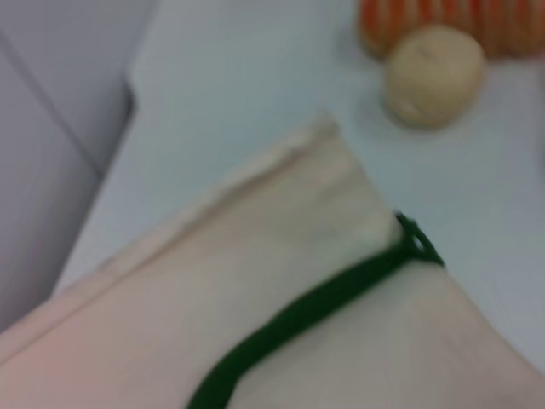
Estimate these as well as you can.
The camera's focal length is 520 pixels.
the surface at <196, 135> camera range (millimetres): 386
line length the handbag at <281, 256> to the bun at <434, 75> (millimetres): 140
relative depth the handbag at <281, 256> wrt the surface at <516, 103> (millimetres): -47
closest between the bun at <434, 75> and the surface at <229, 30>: bun at <434, 75>
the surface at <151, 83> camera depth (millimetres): 431
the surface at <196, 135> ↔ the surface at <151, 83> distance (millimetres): 79
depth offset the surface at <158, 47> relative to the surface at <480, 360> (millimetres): 212
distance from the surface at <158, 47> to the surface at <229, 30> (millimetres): 64
